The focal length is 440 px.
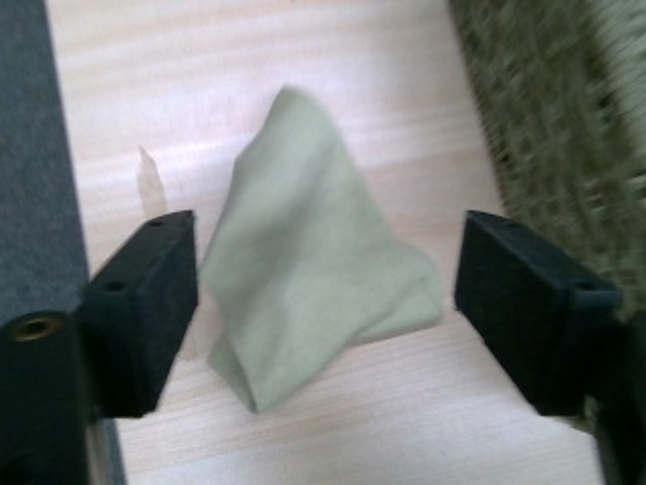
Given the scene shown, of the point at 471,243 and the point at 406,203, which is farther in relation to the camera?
the point at 406,203

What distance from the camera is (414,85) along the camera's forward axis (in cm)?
19.6

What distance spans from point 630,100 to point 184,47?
0.545 ft

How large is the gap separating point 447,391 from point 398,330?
3.2cm

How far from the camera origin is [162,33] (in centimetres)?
18.9

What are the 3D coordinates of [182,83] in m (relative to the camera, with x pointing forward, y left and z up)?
(0.187, 0.061, 0.069)

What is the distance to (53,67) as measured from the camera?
82.7cm

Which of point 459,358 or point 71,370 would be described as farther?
point 459,358

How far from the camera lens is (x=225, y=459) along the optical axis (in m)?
0.17

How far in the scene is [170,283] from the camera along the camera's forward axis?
0.274 ft

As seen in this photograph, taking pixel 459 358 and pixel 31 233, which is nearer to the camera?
pixel 459 358

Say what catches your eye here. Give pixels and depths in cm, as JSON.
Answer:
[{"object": "basket", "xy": [570, 152], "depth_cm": 14.9}, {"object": "pale green cloth", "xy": [317, 273], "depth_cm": 17.7}]

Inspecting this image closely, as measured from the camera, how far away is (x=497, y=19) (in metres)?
0.17

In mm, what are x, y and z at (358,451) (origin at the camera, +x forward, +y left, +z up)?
(177, -14, -85)

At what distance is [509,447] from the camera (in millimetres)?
183

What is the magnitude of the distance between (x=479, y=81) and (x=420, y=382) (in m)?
0.13

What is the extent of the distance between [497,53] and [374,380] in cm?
13.9

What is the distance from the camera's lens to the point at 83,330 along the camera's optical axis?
6.9 cm
